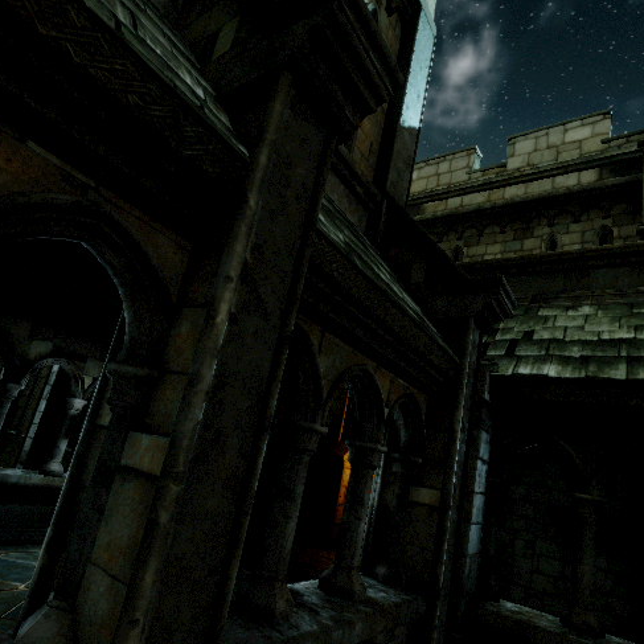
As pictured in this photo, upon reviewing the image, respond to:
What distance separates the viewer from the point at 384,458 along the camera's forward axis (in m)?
4.51

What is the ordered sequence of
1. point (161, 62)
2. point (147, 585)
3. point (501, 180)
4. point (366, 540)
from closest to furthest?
point (147, 585) → point (161, 62) → point (366, 540) → point (501, 180)

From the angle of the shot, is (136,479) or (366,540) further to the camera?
(366,540)

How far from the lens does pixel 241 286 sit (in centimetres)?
197

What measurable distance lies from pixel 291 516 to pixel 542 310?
4.60 metres

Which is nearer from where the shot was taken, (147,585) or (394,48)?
(147,585)

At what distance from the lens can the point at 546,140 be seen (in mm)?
10605

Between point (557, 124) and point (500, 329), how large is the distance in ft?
25.2

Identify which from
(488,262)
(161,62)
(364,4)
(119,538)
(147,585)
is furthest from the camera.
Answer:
(488,262)

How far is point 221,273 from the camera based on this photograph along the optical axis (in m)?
1.88

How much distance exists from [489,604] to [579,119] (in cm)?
1077

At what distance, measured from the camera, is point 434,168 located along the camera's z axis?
12.3 meters

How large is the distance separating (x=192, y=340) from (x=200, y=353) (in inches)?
6.7

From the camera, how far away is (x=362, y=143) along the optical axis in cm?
598

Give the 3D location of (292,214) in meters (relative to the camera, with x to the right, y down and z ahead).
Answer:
(-0.15, -0.55, 2.28)

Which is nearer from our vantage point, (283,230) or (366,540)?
(283,230)

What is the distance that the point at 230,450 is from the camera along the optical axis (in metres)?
1.87

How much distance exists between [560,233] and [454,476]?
25.8ft

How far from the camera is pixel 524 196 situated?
10.4m

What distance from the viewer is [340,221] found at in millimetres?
3979

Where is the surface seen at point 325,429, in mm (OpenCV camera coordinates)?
(26, 777, 2986)

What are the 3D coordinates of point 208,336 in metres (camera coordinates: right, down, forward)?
(-0.48, 0.07, 1.78)

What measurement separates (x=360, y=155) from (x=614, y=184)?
6.67 metres
